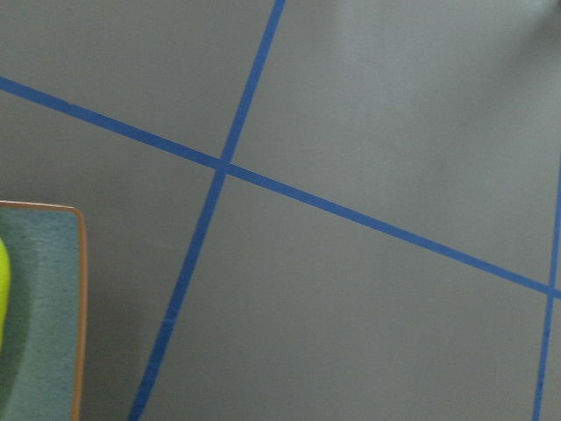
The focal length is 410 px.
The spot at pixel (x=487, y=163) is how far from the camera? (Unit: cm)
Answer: It's roughly 46.4 centimetres from the lens.
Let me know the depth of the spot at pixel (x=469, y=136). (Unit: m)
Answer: Estimated at 0.462 metres.
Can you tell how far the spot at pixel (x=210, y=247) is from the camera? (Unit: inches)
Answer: It's roughly 13.7 inches from the lens.
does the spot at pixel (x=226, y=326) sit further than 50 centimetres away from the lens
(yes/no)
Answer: No
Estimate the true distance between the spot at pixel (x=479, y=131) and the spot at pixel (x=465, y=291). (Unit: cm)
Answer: About 18.4 centimetres, straight-line.
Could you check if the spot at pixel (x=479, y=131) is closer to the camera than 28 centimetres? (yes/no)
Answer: No
